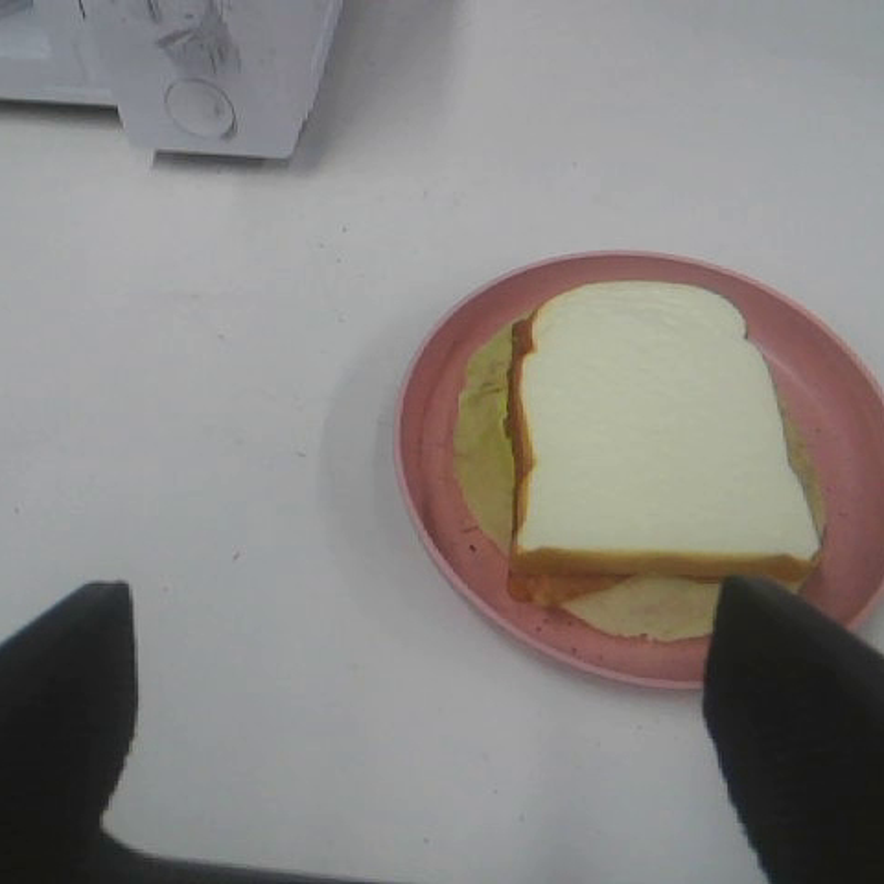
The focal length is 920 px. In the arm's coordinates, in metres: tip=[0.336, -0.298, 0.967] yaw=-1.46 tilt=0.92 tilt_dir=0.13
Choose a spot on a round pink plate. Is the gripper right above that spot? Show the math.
Round pink plate: at (435, 431)
Going straight down, the gripper lands at: (424, 853)
Offset right in the image: about 0.007 m
Offset up in the image: about 0.169 m
Image right, in the arm's axes = (cos(yaw), sin(yaw)) = (cos(-1.46), sin(-1.46)) = (0.111, -0.994)
Image up, in the arm's axes = (-sin(yaw), cos(yaw)) = (0.994, 0.111)
Move = offset right * image right + offset up * image up = 0.007 * (0.111, -0.994) + 0.169 * (0.994, 0.111) = (0.169, 0.012) m
Target = tip + move = (0.336, -0.298) + (0.169, 0.012) = (0.505, -0.286) m
Distance to move = sqrt(0.169^2 + 0.012^2) = 0.169 m
Lined up (within 0.02 m)? 0.169 >= 0.02, so no
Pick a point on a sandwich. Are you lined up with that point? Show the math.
Sandwich: at (658, 431)
Going straight down, the gripper lands at: (424, 853)
Offset right in the image: about 0.092 m
Offset up in the image: about 0.143 m
Image right, in the arm's axes = (cos(yaw), sin(yaw)) = (cos(-1.46), sin(-1.46)) = (0.111, -0.994)
Image up, in the arm's axes = (-sin(yaw), cos(yaw)) = (0.994, 0.111)
Move = offset right * image right + offset up * image up = 0.092 * (0.111, -0.994) + 0.143 * (0.994, 0.111) = (0.152, -0.076) m
Target = tip + move = (0.336, -0.298) + (0.152, -0.076) = (0.488, -0.374) m
Distance to move = sqrt(0.152^2 + (-0.076)^2) = 0.170 m
Lined up (within 0.02 m)? 0.170 >= 0.02, so no
